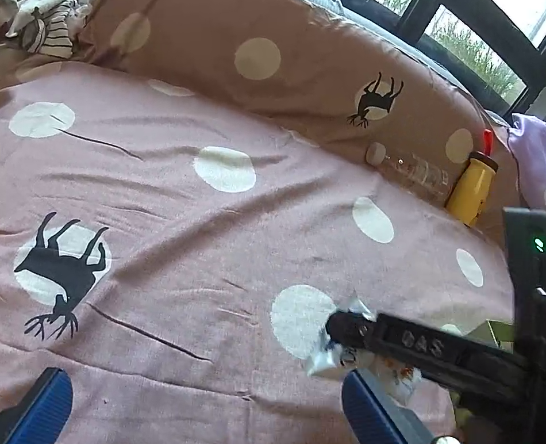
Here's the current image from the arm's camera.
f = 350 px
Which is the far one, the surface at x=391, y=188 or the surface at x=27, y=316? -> Given the surface at x=391, y=188 and the surface at x=27, y=316, the farther one from the lens is the surface at x=391, y=188.
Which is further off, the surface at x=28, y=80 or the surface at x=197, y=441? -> Between the surface at x=28, y=80 and the surface at x=197, y=441, the object deeper in the scene is the surface at x=28, y=80.
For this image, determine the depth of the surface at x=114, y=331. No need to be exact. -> The camera's distance to the surface at x=114, y=331 comes out to 198 millimetres.
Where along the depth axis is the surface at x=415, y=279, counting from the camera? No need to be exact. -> Relative to the camera, the surface at x=415, y=279 sits at a depth of 396 millimetres.
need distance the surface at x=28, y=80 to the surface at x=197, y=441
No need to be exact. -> A straight line from the surface at x=28, y=80 to the surface at x=197, y=441 would be 456 millimetres long.
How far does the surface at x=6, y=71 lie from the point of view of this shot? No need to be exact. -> By my estimate, the surface at x=6, y=71 is 358 millimetres from the camera.
